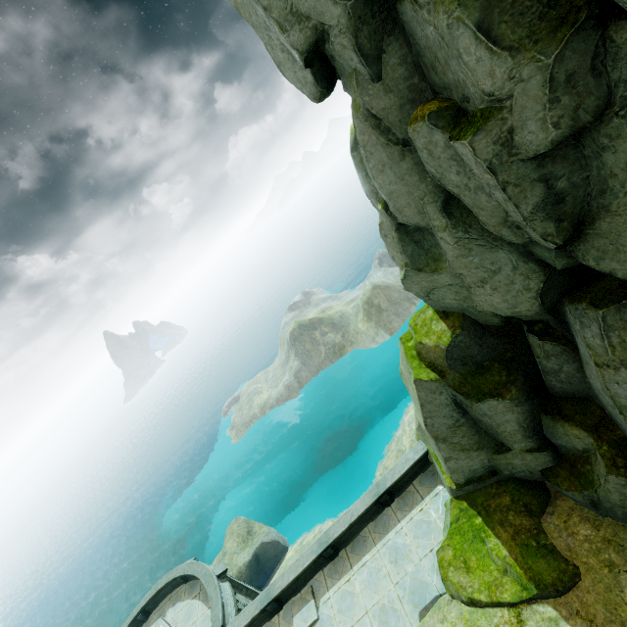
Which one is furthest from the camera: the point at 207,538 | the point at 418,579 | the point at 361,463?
the point at 207,538

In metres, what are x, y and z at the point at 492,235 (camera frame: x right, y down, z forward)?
(4.08, -1.78, 7.16)

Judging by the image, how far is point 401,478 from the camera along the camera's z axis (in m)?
14.7

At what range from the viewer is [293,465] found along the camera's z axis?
42969 mm

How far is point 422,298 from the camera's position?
438 inches

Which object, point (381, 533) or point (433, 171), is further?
point (381, 533)

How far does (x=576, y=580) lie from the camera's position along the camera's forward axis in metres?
8.85

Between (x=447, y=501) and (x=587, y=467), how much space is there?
18.2ft

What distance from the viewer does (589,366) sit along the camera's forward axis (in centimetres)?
832

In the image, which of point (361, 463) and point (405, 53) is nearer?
point (405, 53)

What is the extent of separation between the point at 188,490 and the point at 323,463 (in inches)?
1124

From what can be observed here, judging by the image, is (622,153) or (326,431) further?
(326,431)

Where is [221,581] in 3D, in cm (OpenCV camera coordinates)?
(-546, 1596, 1867)

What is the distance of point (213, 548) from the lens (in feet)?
133

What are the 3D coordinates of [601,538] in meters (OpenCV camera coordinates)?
(8.38, 6.55, 9.13)

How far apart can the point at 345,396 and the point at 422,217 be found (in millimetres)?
40577

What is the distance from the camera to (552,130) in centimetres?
428

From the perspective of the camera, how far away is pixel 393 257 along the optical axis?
978 cm

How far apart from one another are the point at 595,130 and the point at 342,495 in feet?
114

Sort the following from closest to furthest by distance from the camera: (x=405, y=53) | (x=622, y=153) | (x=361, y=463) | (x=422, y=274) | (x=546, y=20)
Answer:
(x=546, y=20), (x=622, y=153), (x=405, y=53), (x=422, y=274), (x=361, y=463)

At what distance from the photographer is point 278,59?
286 inches

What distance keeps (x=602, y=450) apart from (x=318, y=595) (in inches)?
516

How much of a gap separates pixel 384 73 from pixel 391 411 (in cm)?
3736
